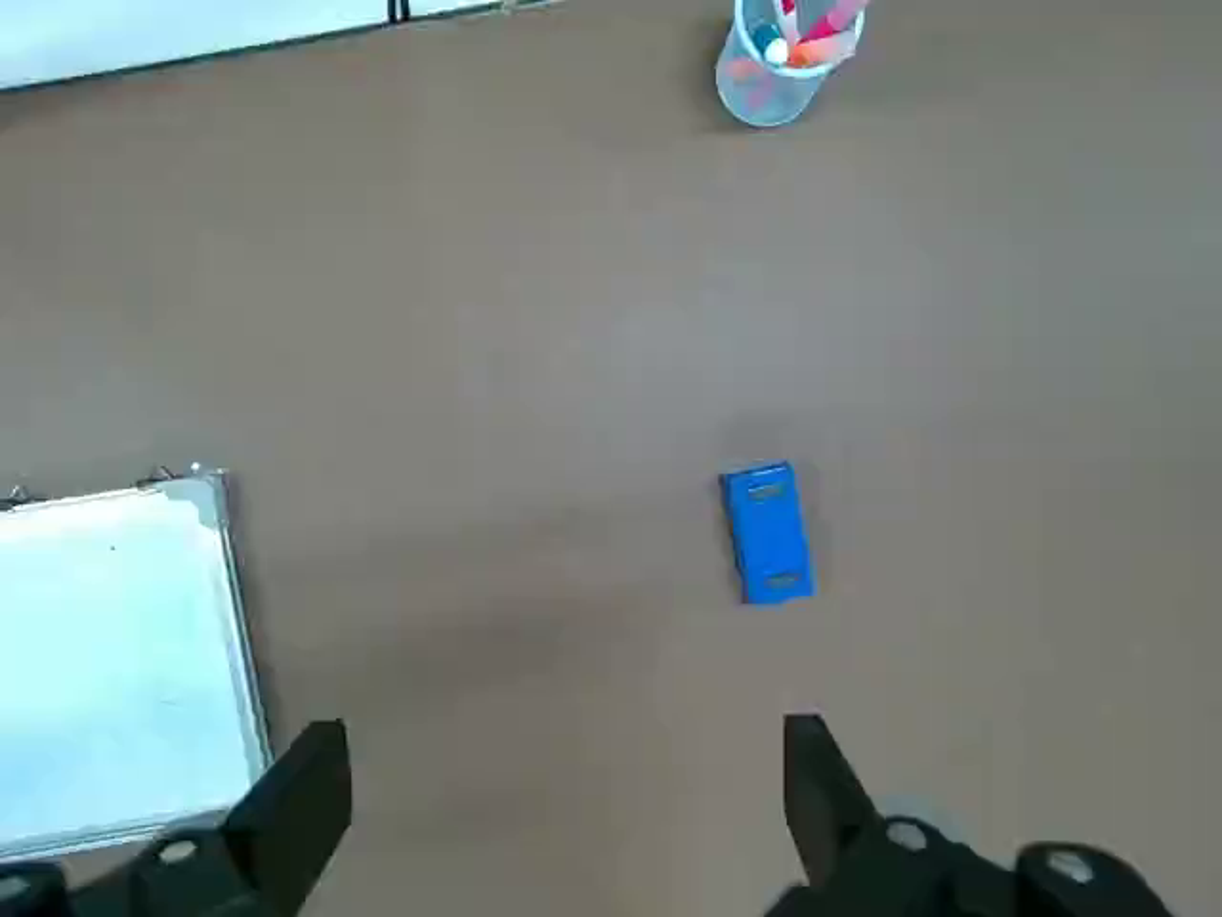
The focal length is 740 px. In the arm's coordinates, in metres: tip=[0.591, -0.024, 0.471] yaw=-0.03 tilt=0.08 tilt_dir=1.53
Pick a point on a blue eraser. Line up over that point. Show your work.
Blue eraser: at (760, 497)
Where the gripper would land: (605, 506)
Error right in the image ≈ 0.124 m
Error up in the image ≈ 0.009 m
Image right, in the arm's axes = (cos(yaw), sin(yaw)) = (cos(-0.03), sin(-0.03)) = (1.000, -0.030)
Image up, in the arm's axes = (-sin(yaw), cos(yaw)) = (0.030, 1.000)
Move = error right × image right + error up × image up = 0.124 × (1.000, -0.030) + 0.009 × (0.030, 1.000) = (0.124, 0.005) m
Goal = tip + move = (0.591, -0.024) + (0.124, 0.005) = (0.715, -0.019) m
Distance to move = √(0.124² + 0.005²) = 0.124 m
Lined up before moving (within 0.02 m)? 0.124 ≥ 0.02, so no
